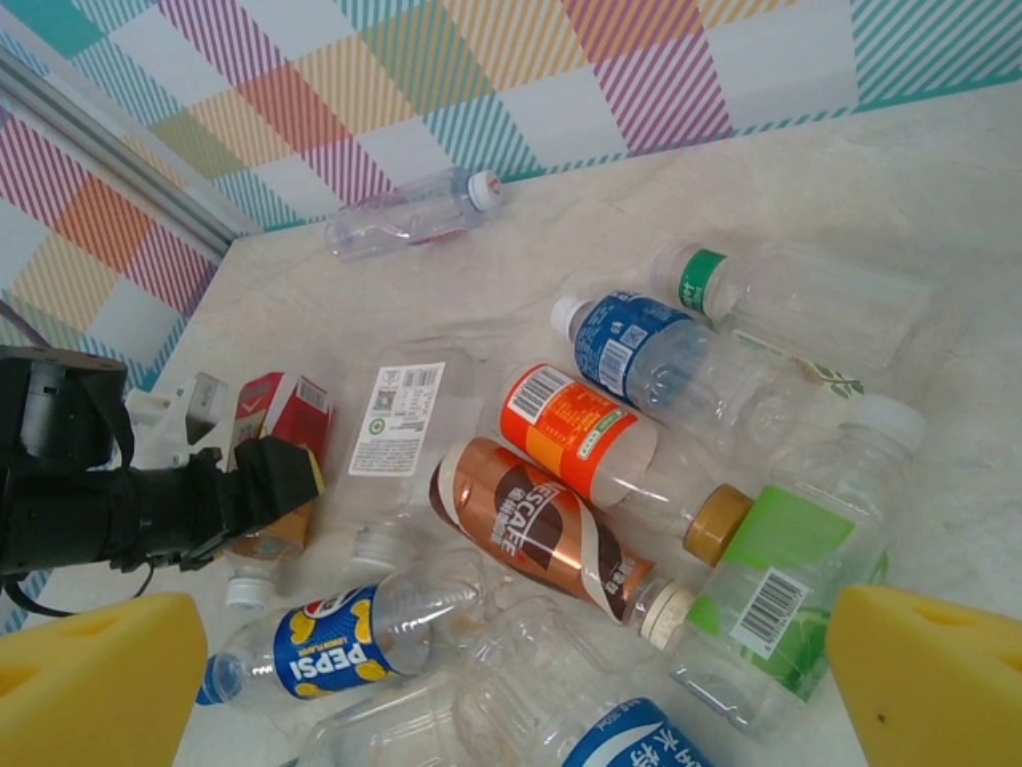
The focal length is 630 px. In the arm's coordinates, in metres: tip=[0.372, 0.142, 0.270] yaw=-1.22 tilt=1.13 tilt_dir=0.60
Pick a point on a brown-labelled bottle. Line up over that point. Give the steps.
Brown-labelled bottle: at (499, 499)
Spot straight below the gripper: (765, 746)
Error right in the picture ≈ -0.111 m
Error up in the picture ≈ 0.124 m
Picture right, in the arm's axes = (cos(yaw), sin(yaw)) = (cos(-1.22), sin(-1.22)) = (0.344, -0.939)
Picture up, in the arm's axes = (-sin(yaw), cos(yaw)) = (0.939, 0.344)
Move = error right · picture right + error up · picture up = -0.111 · (0.344, -0.939) + 0.124 · (0.939, 0.344) = (0.078, 0.147) m
New position = tip + move = (0.372, 0.142) + (0.078, 0.147) = (0.450, 0.289) m
Length of the move = √(0.078² + 0.147²) = 0.166 m
Lined up already (within 0.02 m)? 0.166 ≥ 0.02, so no
